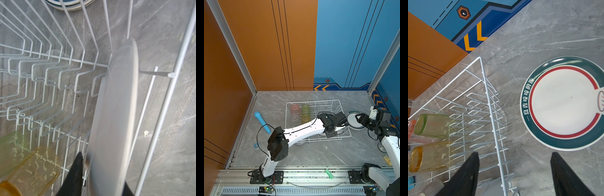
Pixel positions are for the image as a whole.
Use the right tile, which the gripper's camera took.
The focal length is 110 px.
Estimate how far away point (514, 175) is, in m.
0.268
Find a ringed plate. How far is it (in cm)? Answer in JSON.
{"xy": [567, 101], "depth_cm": 23.2}
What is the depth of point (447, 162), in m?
0.355
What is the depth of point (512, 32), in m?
0.408
